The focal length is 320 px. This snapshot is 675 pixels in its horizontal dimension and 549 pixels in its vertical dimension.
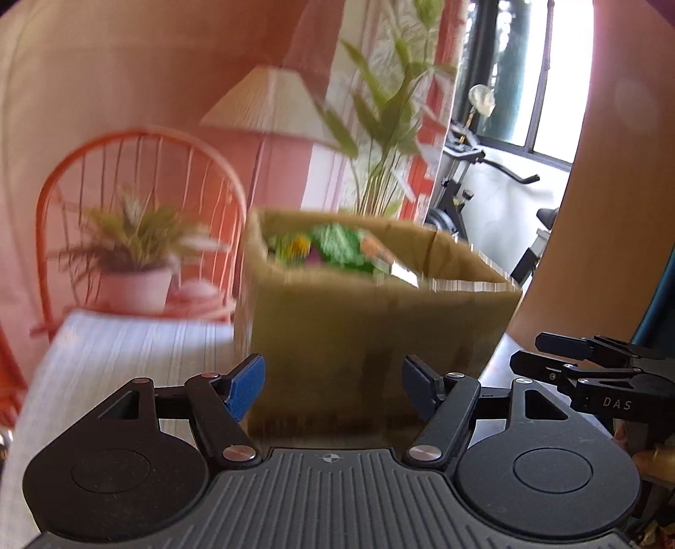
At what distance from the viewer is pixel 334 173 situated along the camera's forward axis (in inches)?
24.42

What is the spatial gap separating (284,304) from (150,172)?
36.7cm

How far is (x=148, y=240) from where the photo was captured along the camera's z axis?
0.475 m

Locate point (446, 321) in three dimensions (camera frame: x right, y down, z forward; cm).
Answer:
(11.1, 3.5, 28.8)

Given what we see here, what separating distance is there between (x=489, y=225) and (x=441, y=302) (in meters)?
1.458

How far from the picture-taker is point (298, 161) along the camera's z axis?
0.564m

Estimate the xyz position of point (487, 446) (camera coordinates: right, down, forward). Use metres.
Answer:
(0.035, 0.036, 0.058)

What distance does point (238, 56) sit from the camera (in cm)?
39.8

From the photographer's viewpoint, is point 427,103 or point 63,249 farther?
point 427,103

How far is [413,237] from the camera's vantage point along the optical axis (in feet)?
1.538

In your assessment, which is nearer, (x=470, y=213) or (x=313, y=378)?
(x=313, y=378)

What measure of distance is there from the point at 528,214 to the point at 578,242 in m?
0.833

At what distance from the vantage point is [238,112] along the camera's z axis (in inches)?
17.84

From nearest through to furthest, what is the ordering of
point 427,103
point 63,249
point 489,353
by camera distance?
point 489,353 < point 63,249 < point 427,103

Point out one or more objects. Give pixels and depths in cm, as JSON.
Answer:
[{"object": "box", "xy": [371, 320], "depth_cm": 26.3}, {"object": "potted fern", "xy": [135, 253], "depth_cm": 46.9}, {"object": "table", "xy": [126, 350], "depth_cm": 39.6}]

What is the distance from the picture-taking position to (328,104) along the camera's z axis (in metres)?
0.530

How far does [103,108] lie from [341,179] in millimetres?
480

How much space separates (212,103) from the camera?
421 mm
